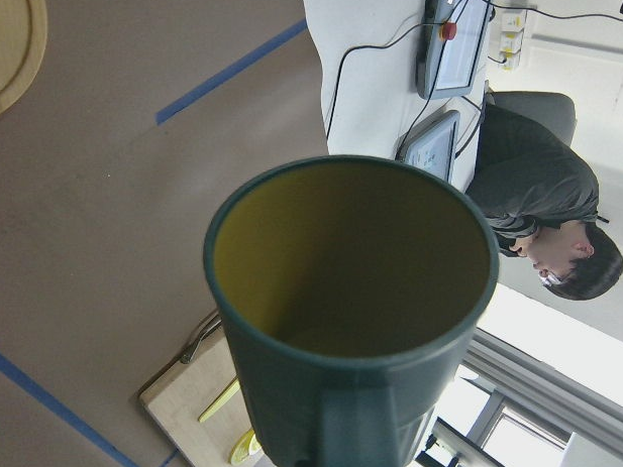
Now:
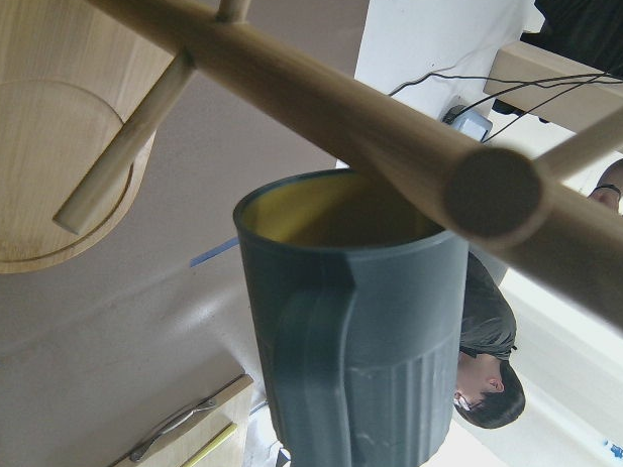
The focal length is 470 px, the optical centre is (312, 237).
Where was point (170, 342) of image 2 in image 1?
[173, 222]
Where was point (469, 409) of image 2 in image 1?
[560, 282]
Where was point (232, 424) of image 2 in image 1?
hidden
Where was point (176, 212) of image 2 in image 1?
[108, 47]
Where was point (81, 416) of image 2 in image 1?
[99, 312]
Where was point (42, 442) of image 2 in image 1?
[66, 344]
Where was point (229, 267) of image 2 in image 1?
[211, 125]
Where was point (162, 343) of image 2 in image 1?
[163, 224]
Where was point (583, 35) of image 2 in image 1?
out of view
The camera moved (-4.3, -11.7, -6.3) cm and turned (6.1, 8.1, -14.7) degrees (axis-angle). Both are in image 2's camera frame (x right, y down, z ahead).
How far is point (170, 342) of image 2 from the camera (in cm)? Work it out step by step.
Match in image 1: (173, 222)
Lens distortion: small
With the camera's turn undone = (173, 222) rotated by (-6.1, -8.1, 14.7) degrees = (101, 227)
Disparity in y = 227 - 342 = -115 px
Pixels from centre = 227 - 237 = -10 px
Depth = (focal length · move down - pixels from centre · move ahead) / disparity = (470 · (-11.7) - (-10) · (-6.3)) / (-115) = (-5499 - 63) / (-115) = -5562 / (-115) = 48.4 cm
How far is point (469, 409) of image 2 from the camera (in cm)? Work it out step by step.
Match in image 1: (560, 282)
Lens distortion: small
With the camera's turn undone = (560, 282) rotated by (-6.1, -8.1, 14.7) degrees = (461, 380)
Disparity in y = 380 - 409 = -29 px
Pixels from centre = 380 - 237 = 143 px
Depth = (focal length · move down - pixels from centre · move ahead) / disparity = (470 · (-11.7) - 143 · (-6.3)) / (-29) = (-5499 - (-900.9)) / (-29) = -4598.1 / (-29) = 158.6 cm
